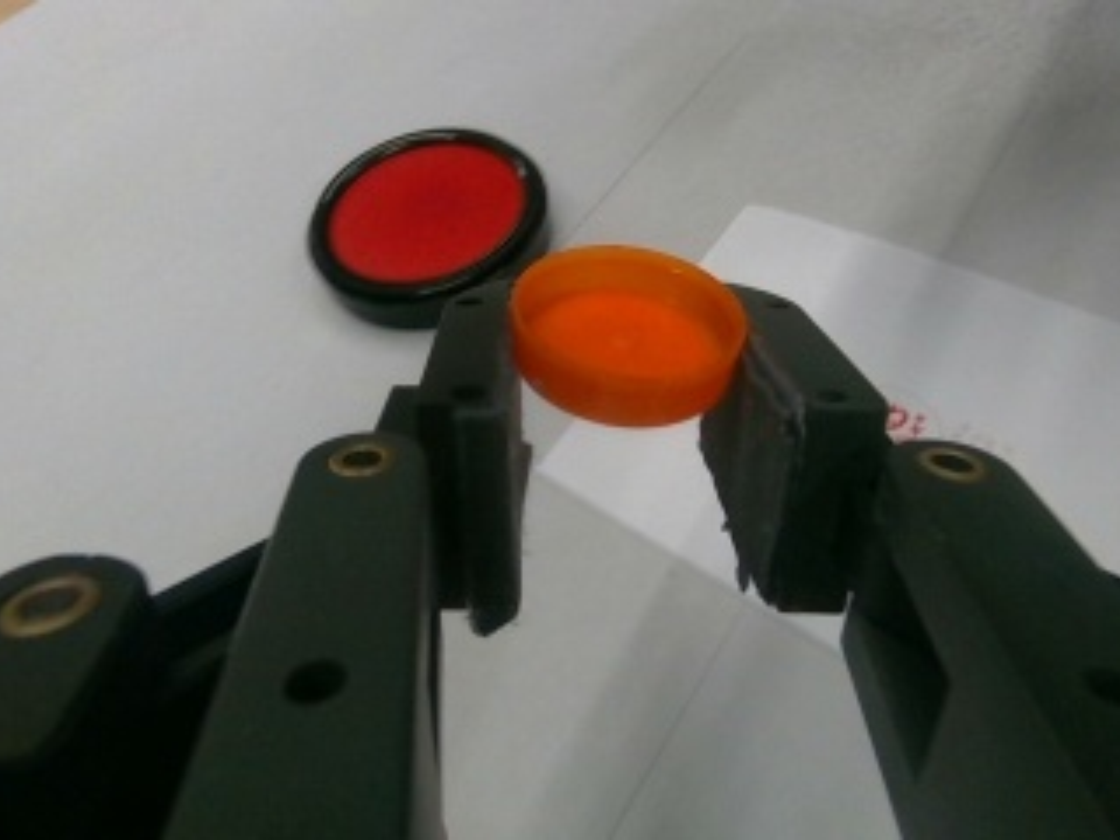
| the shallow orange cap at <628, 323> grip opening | 0.024 metres |
